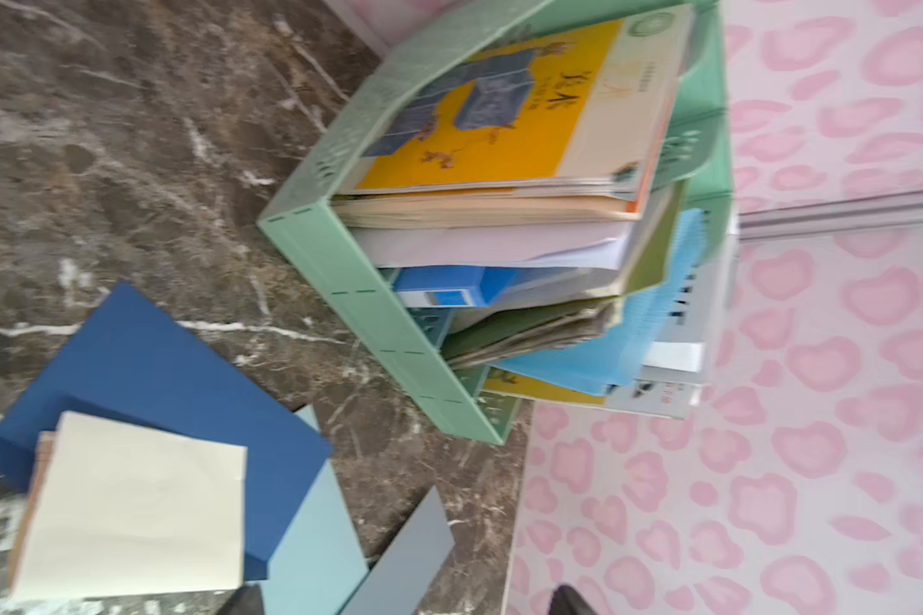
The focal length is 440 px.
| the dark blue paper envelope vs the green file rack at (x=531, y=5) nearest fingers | The dark blue paper envelope |
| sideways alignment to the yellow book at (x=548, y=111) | Right by 10.2 centimeters |
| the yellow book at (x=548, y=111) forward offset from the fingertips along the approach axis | 29.2 centimeters |
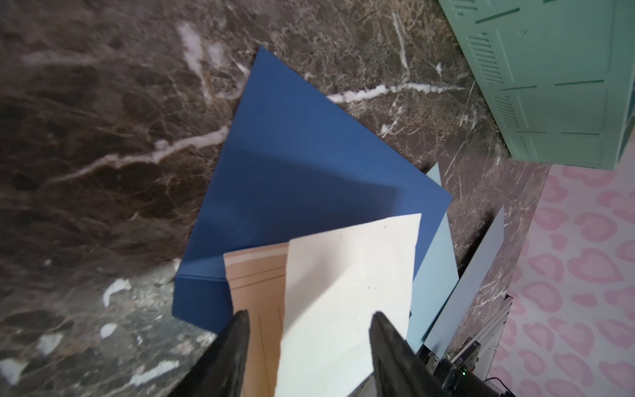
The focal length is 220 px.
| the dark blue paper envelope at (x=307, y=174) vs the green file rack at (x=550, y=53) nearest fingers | The dark blue paper envelope |
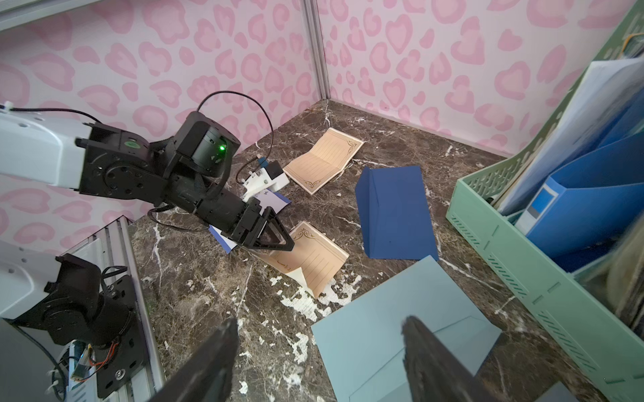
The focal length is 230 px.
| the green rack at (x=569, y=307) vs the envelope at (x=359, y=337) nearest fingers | The envelope |
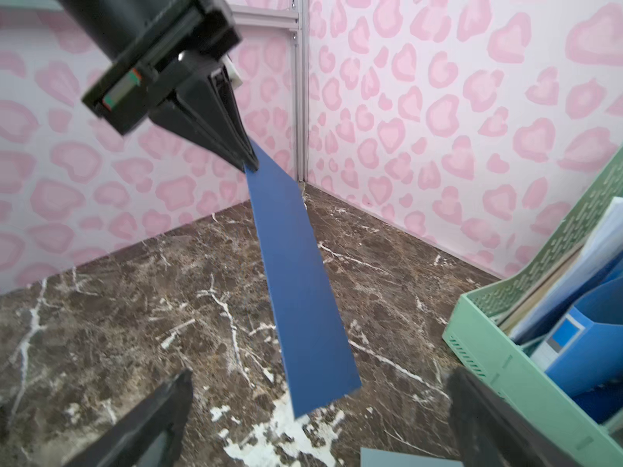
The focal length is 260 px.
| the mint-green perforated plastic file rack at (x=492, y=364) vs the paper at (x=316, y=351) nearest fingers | The paper |
